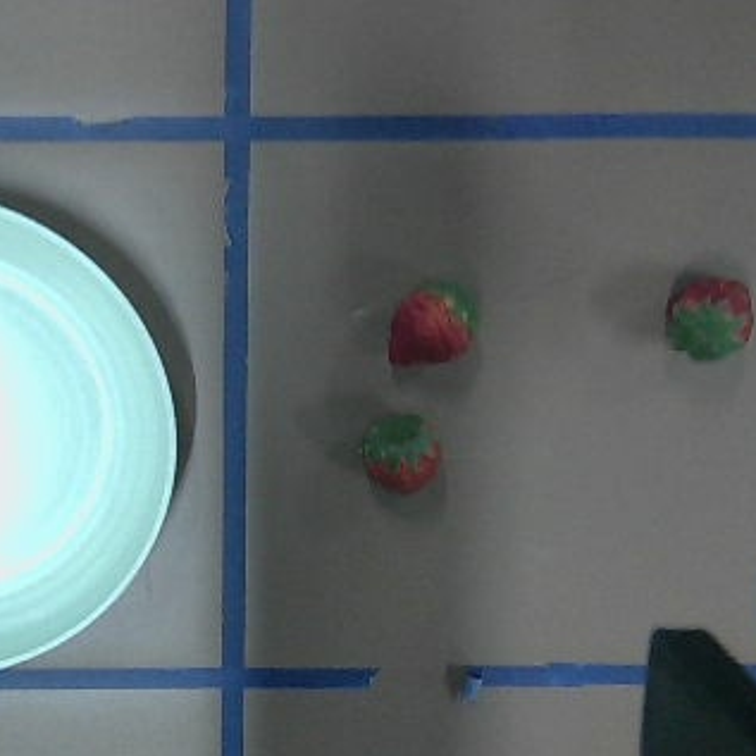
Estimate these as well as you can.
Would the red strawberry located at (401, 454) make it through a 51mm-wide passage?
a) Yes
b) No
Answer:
a
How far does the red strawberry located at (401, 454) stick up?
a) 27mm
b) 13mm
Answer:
a
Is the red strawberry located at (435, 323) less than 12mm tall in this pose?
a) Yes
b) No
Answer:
b
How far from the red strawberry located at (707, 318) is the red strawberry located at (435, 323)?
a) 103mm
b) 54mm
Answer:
a
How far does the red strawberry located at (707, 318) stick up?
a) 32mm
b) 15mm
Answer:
a
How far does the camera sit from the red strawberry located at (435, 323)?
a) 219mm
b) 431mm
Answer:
b
